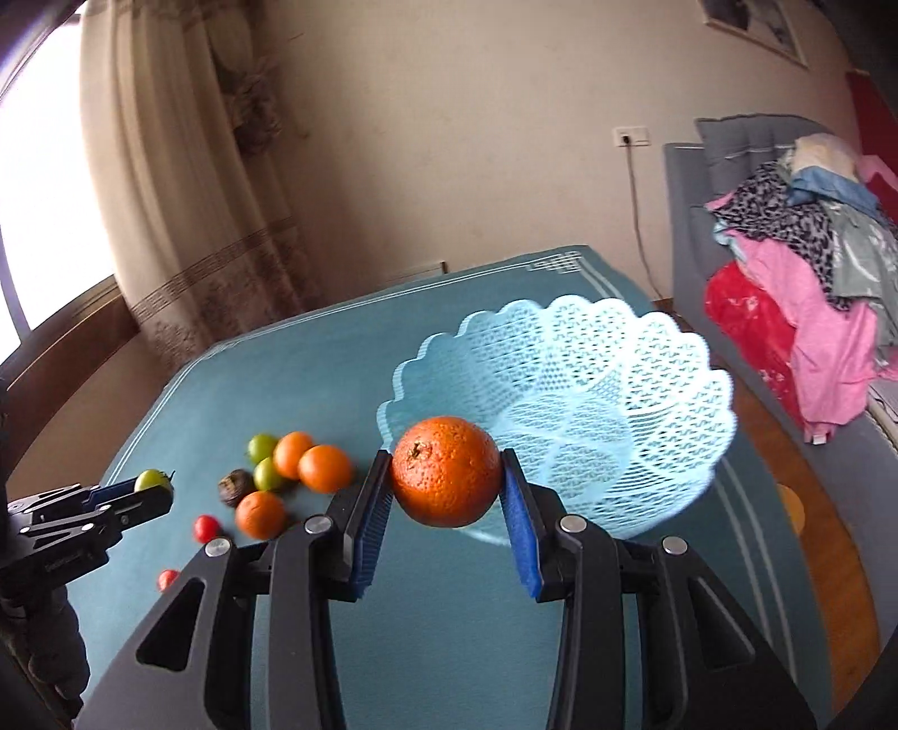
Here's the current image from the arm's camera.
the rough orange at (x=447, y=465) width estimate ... 1.4 in
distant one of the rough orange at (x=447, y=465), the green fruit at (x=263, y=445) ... the green fruit
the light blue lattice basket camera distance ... 9.5 in
